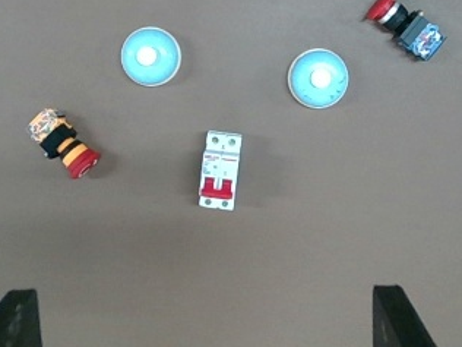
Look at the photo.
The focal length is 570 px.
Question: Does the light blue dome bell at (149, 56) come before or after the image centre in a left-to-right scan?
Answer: before

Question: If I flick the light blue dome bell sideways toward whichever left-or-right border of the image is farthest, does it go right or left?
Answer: right

